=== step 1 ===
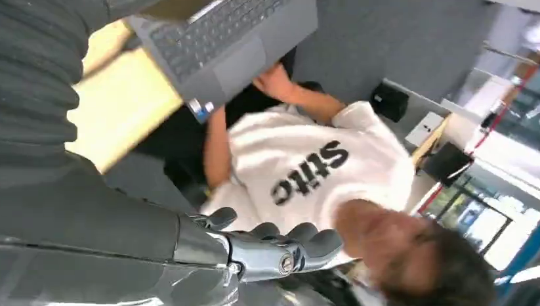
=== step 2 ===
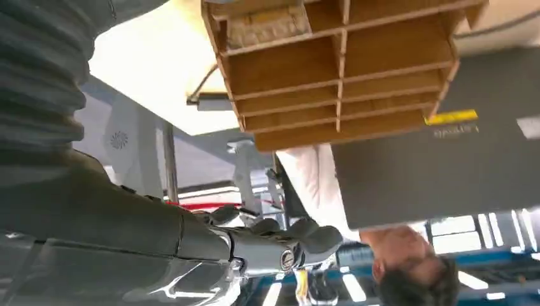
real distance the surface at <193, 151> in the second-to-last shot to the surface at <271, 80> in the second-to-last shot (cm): 30.9
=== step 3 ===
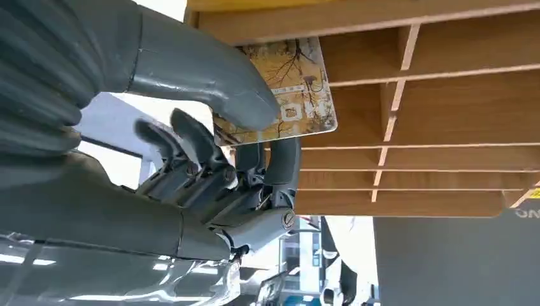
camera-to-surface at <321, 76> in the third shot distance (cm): 12.7
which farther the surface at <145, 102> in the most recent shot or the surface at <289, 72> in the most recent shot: surface at <145, 102> in the most recent shot
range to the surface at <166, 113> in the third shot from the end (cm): 54.4
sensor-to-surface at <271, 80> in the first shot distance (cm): 70.1
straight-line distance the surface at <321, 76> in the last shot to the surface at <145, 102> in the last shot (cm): 31.2
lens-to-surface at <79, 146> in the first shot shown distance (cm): 46.1
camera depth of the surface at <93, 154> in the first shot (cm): 48.4
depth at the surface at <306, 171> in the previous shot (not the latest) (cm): 90.8
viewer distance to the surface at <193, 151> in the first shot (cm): 82.4
